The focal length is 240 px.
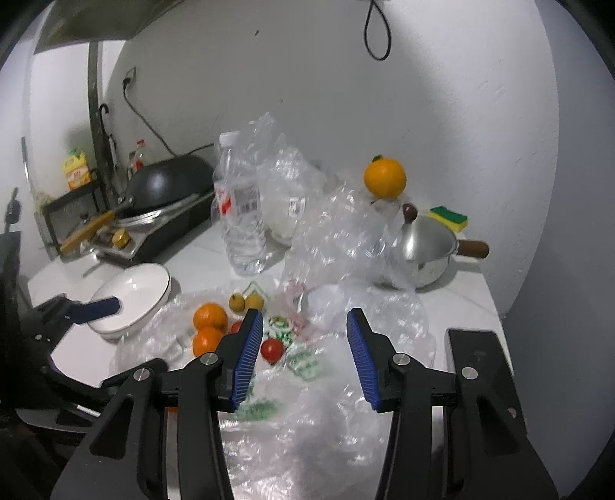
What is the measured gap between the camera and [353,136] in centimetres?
53.7

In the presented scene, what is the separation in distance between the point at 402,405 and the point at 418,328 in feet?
0.509

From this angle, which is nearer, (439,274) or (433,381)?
(433,381)

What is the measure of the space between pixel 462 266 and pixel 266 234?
1.316 feet

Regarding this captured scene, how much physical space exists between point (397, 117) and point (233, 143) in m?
0.405

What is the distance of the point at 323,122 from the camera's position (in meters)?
0.544

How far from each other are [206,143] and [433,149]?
68.7 centimetres

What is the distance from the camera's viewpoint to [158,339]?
0.243 meters

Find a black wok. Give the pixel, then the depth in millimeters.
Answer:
(169, 185), 507 millimeters

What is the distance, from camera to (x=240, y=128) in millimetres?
624

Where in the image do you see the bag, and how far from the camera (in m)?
(308, 415), 0.181 m

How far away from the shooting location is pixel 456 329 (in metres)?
0.239

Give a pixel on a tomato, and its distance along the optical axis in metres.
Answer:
[272,349], 0.235 metres

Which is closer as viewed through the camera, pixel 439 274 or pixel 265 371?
pixel 265 371

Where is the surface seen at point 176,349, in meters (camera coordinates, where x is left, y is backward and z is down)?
(0.164, -0.255, 0.126)

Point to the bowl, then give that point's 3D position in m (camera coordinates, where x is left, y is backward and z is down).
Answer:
[135,292], at (0.312, -0.352, 0.076)

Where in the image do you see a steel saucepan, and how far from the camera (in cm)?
(427, 250), 34.5 cm

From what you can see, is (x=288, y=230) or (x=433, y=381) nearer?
(x=433, y=381)

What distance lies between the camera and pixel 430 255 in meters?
0.340

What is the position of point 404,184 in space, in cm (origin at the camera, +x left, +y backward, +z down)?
(-21.8, -46.8, -14.5)

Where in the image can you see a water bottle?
(242,208)

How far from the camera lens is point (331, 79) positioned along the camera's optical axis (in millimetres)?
474

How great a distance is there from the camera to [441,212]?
50.7 centimetres
